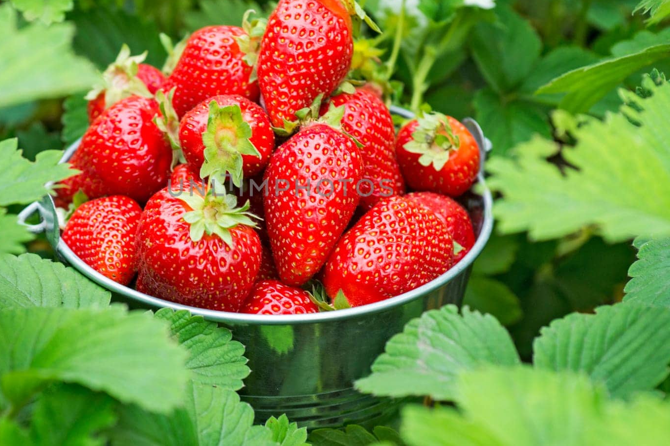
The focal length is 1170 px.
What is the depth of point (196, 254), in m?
0.32
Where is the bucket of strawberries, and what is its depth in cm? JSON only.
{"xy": [277, 198], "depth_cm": 33.8}
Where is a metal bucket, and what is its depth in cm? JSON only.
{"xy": [312, 340], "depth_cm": 31.5}
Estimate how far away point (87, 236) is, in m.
0.34
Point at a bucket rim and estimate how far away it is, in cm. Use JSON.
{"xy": [298, 319], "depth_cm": 30.9}
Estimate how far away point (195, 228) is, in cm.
31.9
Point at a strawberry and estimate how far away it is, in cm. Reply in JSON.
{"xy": [310, 198], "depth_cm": 33.3}
